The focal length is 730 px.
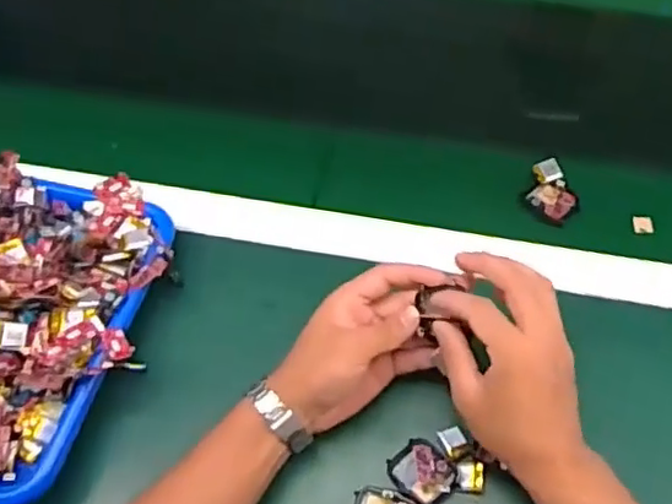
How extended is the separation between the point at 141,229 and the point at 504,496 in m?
0.344

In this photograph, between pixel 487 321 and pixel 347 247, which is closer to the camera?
pixel 487 321

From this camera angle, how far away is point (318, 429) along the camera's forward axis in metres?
0.501

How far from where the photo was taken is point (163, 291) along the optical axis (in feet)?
1.961

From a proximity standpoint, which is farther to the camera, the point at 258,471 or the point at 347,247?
the point at 347,247

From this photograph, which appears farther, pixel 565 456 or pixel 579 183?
pixel 579 183

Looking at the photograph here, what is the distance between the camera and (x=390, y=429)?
519mm

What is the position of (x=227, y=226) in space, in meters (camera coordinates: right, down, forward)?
(-0.087, -0.021, 0.626)

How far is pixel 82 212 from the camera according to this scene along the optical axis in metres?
0.603

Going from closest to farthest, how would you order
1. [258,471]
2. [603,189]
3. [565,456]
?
[565,456] → [258,471] → [603,189]

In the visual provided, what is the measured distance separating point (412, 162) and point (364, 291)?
17.8 cm

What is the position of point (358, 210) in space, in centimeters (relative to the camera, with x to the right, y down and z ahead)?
(2.3, -3.6, 65.1)

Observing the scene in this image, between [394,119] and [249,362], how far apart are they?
0.379 metres

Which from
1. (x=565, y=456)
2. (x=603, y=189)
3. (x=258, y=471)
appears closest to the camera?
(x=565, y=456)

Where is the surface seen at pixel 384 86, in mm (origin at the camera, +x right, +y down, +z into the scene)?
(59, -190, 846)

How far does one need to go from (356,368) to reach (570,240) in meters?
0.229

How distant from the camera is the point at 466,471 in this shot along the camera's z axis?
19.24 inches

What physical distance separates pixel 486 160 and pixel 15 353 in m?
0.389

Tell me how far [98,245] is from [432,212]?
27.3cm

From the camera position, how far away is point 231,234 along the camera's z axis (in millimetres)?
623

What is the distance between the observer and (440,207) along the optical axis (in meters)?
0.638

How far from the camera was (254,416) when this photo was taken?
484 mm

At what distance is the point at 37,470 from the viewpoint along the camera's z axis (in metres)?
0.508
